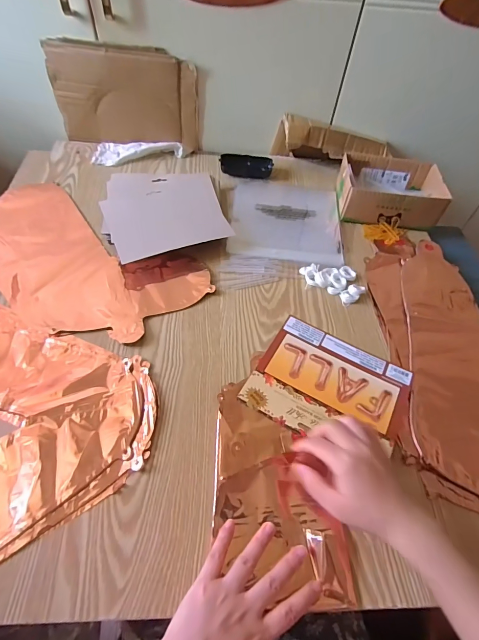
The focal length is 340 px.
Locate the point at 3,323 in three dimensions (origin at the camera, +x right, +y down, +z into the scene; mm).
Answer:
(-332, 5, 483)

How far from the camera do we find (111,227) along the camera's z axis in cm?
57.2

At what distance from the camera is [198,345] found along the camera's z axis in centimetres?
48.8

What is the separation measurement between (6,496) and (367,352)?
18.61 inches

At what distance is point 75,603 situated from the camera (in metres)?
0.32

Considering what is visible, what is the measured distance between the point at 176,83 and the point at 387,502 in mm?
775

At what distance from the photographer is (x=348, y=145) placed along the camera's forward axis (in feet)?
2.46

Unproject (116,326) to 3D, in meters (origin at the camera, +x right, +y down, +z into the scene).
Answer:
(-0.176, 0.009, 0.492)

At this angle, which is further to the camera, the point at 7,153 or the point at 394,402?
the point at 7,153

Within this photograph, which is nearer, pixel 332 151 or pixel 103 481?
pixel 103 481

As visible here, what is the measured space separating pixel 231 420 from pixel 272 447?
0.189 ft

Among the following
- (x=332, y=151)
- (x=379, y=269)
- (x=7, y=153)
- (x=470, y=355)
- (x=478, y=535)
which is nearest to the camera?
(x=478, y=535)

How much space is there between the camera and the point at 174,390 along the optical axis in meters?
0.45

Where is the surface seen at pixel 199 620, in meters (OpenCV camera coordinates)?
(-0.035, 0.257, 0.294)

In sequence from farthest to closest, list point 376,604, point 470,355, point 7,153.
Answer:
point 7,153 → point 470,355 → point 376,604

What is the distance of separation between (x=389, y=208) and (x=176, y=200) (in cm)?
39.0

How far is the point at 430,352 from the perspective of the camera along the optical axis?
0.50 meters

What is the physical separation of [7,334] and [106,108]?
0.52 meters

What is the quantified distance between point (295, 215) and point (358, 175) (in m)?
0.17

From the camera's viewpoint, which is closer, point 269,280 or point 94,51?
point 269,280

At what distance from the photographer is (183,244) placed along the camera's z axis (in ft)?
1.96

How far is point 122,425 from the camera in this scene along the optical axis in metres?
0.41

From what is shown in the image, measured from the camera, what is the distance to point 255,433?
0.41m
